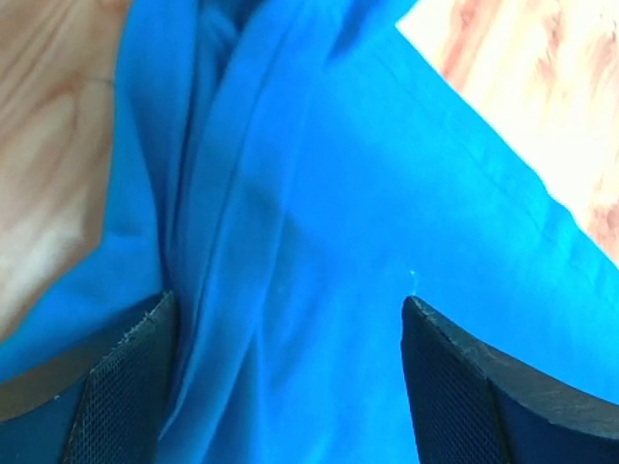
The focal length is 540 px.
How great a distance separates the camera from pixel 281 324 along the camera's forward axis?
0.172 m

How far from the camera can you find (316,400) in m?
0.176

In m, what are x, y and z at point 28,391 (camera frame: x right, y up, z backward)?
(-0.044, -0.025, -0.083)

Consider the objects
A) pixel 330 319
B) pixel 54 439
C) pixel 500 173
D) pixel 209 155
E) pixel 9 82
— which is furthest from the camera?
pixel 500 173

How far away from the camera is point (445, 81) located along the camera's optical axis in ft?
0.753

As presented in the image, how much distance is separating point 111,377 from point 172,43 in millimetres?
101

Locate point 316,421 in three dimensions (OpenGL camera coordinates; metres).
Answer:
(0.002, -0.062, -0.175)

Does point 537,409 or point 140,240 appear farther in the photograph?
point 140,240

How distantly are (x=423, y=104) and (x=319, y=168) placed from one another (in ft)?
0.201

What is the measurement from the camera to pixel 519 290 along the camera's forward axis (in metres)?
0.244

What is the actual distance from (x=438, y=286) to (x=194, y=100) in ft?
0.387

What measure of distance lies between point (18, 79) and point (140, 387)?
0.280 ft

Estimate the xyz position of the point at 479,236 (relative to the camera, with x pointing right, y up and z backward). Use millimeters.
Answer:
(72, -2, -232)

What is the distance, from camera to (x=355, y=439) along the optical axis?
18.3 centimetres

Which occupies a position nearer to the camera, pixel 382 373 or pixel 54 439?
pixel 54 439

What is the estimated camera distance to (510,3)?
265mm

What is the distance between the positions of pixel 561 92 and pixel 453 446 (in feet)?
0.778

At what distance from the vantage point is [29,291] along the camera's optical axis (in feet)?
0.435

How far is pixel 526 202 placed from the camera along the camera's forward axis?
25.2cm

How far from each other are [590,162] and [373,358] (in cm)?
18.3

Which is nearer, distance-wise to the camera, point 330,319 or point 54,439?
point 54,439

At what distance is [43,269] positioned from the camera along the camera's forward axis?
5.32 inches

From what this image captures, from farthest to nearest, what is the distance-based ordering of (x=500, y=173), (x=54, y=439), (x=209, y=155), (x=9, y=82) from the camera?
(x=500, y=173) → (x=209, y=155) → (x=9, y=82) → (x=54, y=439)
